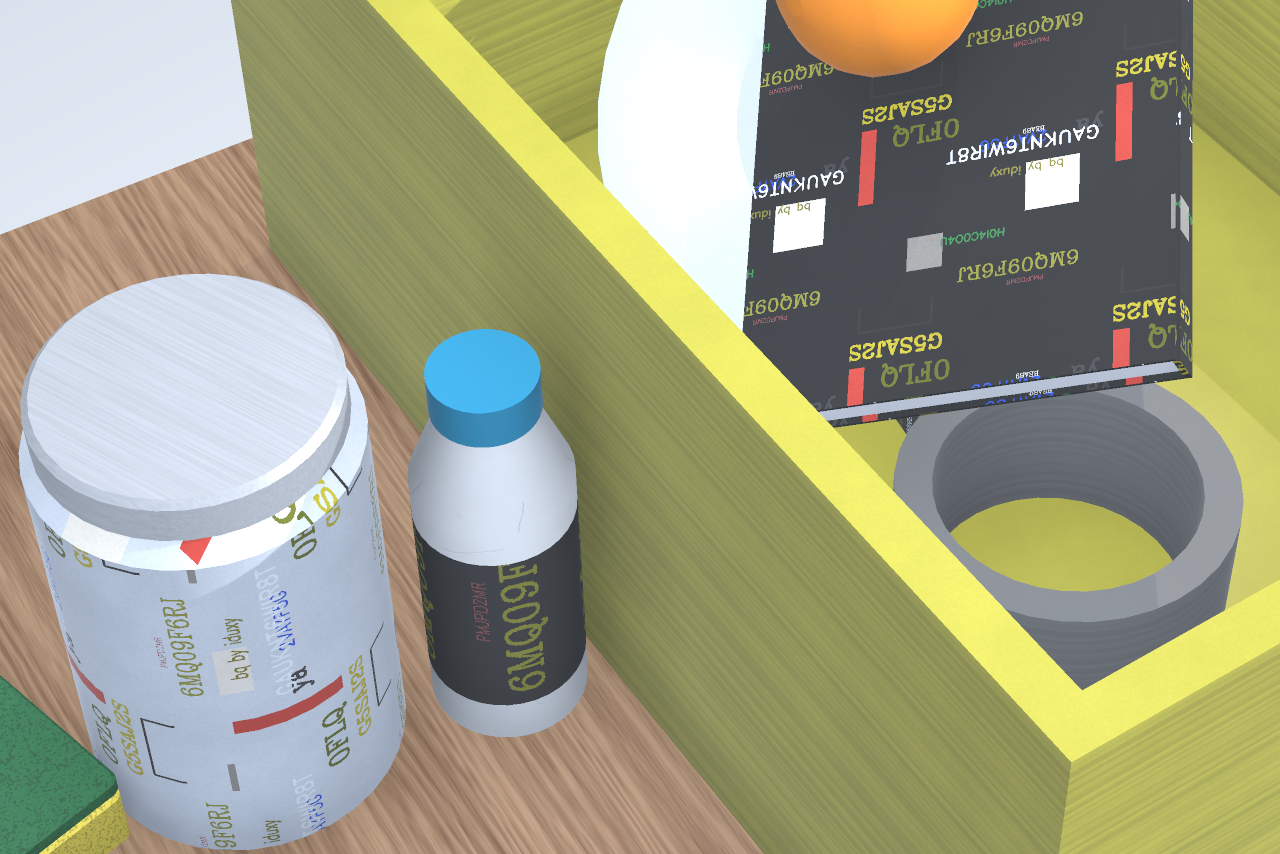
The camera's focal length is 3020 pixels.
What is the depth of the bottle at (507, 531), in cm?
81.0
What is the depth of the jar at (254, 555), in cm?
77.1
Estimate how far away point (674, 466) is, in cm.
76.1
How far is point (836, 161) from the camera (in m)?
0.865
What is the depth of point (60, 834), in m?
0.807
